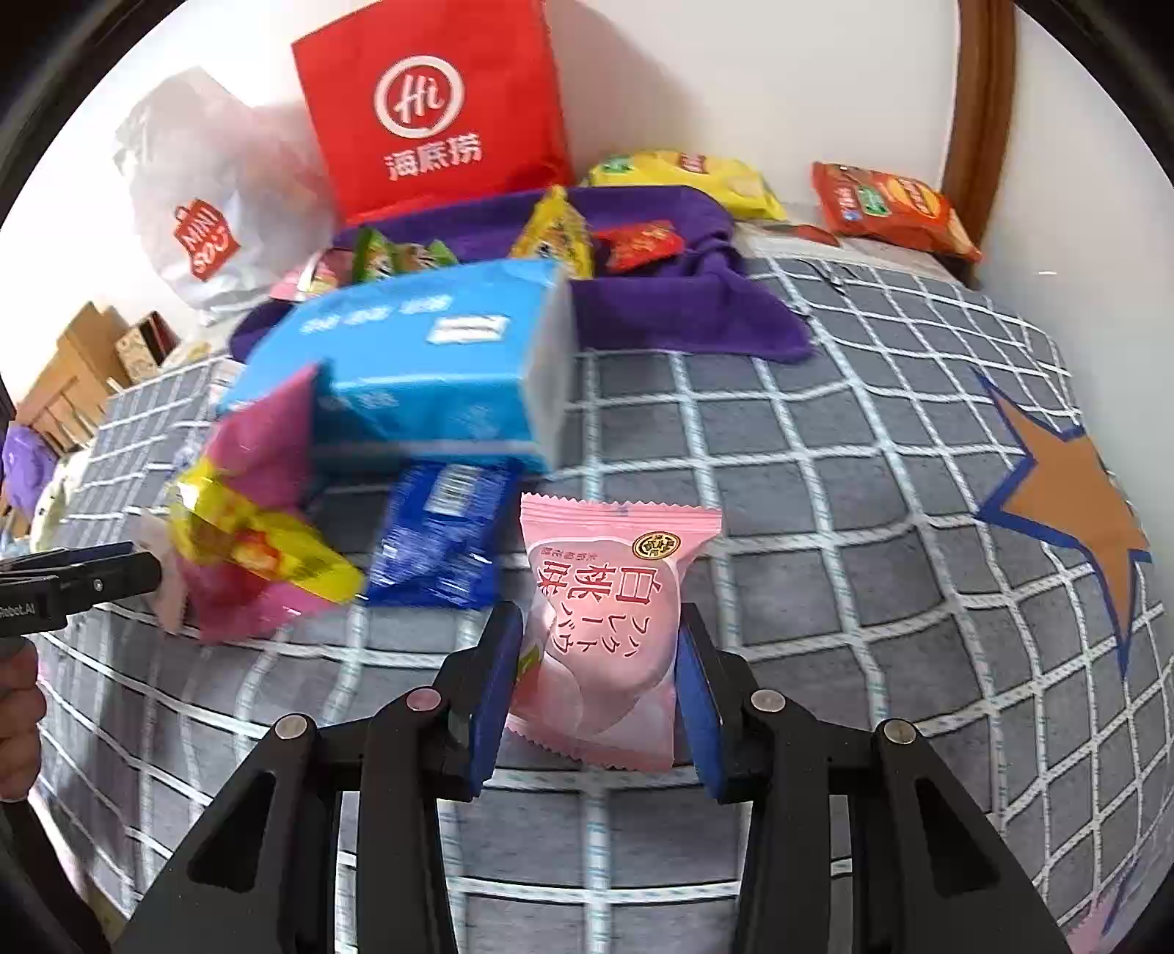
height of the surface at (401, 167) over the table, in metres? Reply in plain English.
It's 0.089 m up.
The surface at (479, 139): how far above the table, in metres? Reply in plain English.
It's 0.097 m up.
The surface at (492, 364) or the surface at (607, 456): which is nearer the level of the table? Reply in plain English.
It's the surface at (607, 456).
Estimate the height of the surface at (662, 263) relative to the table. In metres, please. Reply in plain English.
Its height is 0.016 m.
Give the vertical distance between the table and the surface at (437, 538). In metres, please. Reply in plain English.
It's 0.016 m up.
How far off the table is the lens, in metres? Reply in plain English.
The camera is at 0.134 m.
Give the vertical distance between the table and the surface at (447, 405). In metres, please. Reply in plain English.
It's 0.042 m up.
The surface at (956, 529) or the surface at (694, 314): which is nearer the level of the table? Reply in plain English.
It's the surface at (956, 529).
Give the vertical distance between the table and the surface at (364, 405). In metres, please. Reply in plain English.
It's 0.045 m up.
